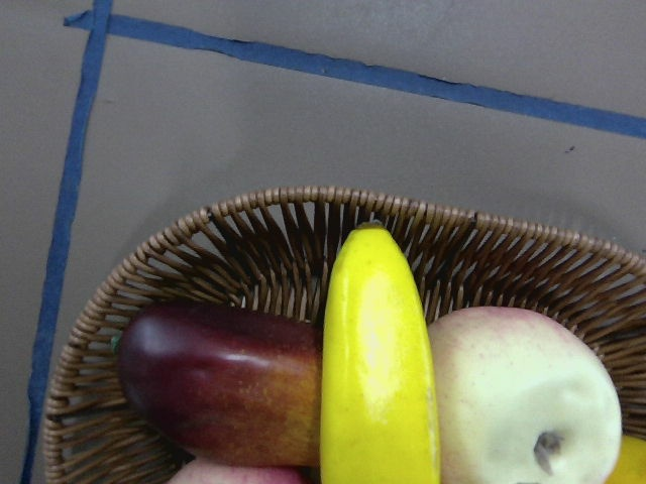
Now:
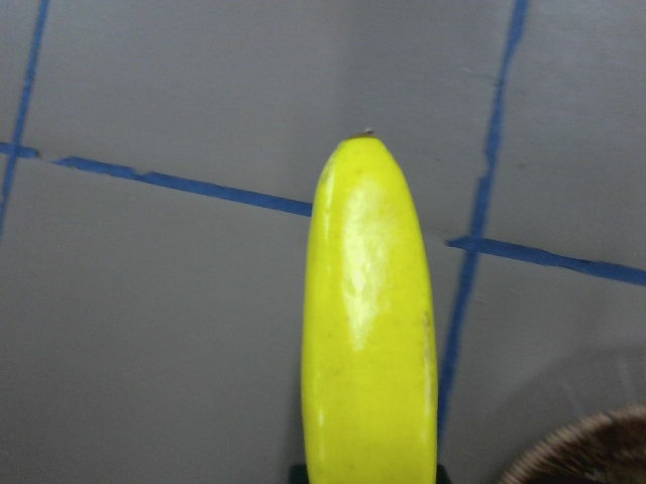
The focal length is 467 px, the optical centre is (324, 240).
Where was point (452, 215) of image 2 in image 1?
out of view
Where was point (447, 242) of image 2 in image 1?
[64, 21]
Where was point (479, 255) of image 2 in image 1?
[105, 38]
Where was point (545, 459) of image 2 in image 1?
[143, 277]
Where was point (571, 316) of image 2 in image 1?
[221, 114]
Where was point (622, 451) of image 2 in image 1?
[264, 269]
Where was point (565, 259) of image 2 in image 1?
[212, 40]
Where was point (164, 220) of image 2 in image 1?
out of view
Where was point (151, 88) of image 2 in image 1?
out of view
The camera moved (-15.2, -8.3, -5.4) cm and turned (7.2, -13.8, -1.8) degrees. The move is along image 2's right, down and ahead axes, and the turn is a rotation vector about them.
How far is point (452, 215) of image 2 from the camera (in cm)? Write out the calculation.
In image 1: out of view, so can't triangulate
Estimated depth ≈ 32.3 cm
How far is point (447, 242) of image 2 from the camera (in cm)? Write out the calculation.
In image 1: (64, 21)
Lens distortion: small
Corrected for the turn = (64, 21) rotated by (-7.2, 13.8, 1.8) degrees = (209, 100)
Shift in x = 209 − 447 = -238 px
Pixels from centre = 209 − 324 = -115 px
Depth = (focal length × move right − pixels from centre × move ahead) / shift = (467 × (-15.2) − (-115) × (-5.4)) / (-238) = (-7098.4 − 621) / (-238) = -7719.4 / (-238) = 32.4 cm
